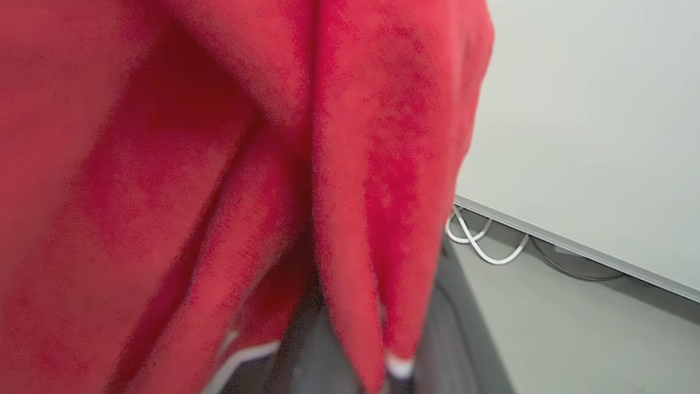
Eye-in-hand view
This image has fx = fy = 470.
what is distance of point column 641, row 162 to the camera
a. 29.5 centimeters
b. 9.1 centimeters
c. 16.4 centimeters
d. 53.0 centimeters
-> d
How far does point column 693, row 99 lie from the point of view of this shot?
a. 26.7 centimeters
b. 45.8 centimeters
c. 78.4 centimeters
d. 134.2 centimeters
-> b
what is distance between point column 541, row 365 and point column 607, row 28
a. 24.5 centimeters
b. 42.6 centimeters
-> b
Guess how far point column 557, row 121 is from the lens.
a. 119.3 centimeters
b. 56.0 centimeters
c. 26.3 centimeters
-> b
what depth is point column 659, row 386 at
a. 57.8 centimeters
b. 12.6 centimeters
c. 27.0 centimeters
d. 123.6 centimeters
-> a
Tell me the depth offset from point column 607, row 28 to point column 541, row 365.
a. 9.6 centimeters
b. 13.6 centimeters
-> b
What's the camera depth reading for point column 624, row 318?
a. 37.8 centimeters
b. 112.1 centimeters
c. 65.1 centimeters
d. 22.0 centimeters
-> c
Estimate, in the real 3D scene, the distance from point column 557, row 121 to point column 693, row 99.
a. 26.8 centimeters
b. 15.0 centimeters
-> b
